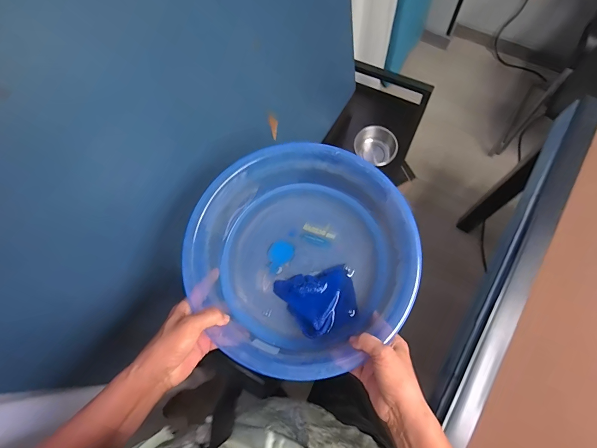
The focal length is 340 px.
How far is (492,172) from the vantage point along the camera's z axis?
1.360m

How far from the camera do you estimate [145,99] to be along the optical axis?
1.943 feet

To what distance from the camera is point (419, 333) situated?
135.5 cm

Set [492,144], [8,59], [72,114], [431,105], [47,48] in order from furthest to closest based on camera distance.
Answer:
[492,144] → [431,105] → [72,114] → [47,48] → [8,59]

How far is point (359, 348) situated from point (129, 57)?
0.543m

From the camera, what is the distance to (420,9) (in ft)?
4.148

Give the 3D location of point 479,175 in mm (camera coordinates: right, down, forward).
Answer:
(787, -211, 1402)

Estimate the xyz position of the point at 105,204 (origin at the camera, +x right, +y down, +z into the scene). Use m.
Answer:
(-0.338, -0.034, 0.616)

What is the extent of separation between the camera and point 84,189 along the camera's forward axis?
0.572 m

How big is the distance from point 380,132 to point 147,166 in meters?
0.647

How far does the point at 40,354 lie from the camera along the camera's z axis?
0.599 m

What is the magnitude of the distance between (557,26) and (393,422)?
156.8cm

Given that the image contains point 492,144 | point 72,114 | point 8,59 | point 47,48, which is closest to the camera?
point 8,59

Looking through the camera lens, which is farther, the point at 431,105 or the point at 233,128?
the point at 431,105

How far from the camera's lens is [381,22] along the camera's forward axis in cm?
111.1

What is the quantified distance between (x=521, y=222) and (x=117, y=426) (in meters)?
0.723

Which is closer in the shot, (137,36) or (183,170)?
(137,36)

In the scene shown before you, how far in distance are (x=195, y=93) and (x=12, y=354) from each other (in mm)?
533

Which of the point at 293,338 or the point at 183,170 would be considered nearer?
the point at 293,338

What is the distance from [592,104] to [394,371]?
28.77 inches

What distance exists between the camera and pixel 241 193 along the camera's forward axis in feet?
1.703

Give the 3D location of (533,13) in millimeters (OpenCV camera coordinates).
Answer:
(927, -830, 1258)

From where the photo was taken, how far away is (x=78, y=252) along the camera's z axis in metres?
0.606
